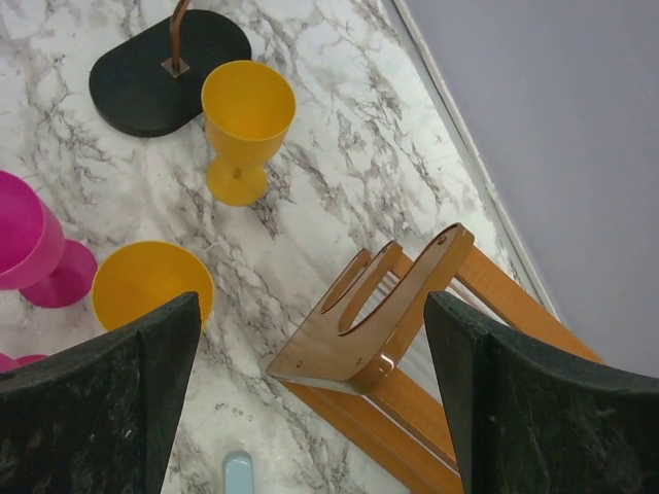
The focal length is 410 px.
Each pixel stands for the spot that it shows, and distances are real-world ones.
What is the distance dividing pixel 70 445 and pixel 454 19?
704mm

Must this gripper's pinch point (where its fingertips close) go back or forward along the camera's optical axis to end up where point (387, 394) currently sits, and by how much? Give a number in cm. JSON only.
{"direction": "forward", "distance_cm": 4.4}

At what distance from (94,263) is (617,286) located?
0.636 meters

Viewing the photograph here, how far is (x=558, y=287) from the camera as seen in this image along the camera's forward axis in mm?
599

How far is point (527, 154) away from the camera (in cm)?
57.5

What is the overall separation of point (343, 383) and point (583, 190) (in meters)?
0.475

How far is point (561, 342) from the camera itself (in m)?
0.234

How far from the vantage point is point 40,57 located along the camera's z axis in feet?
1.577

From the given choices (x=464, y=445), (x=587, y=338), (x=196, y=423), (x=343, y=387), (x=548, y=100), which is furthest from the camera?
(x=587, y=338)

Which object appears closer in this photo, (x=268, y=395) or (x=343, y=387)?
(x=343, y=387)

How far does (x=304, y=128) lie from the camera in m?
0.562

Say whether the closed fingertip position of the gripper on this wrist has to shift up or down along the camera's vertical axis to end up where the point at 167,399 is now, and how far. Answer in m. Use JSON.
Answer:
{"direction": "down", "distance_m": 0.025}

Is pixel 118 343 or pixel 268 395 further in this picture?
pixel 268 395

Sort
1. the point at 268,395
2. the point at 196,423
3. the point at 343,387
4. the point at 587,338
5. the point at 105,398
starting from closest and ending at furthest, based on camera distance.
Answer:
the point at 105,398
the point at 343,387
the point at 196,423
the point at 268,395
the point at 587,338

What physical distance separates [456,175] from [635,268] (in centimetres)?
26.1

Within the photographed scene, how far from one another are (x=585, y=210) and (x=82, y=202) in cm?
61.7

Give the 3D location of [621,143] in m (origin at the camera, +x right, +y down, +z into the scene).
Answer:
(0.335, -0.122, 0.463)

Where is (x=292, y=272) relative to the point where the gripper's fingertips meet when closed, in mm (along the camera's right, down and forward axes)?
(-41, 11, 353)

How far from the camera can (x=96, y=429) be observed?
80 mm

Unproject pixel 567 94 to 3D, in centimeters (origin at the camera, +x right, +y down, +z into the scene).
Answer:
(29.5, -19.3, 50.0)

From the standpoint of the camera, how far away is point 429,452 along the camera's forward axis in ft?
1.082

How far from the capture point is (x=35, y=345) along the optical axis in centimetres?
40.3

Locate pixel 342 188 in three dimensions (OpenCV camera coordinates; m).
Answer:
(0.015, -0.082, 0.554)

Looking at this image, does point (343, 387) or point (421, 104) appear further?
point (421, 104)

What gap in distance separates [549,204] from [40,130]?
65.5 centimetres

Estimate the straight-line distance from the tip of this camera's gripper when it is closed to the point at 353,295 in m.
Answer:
0.189

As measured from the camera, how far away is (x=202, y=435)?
0.426 meters
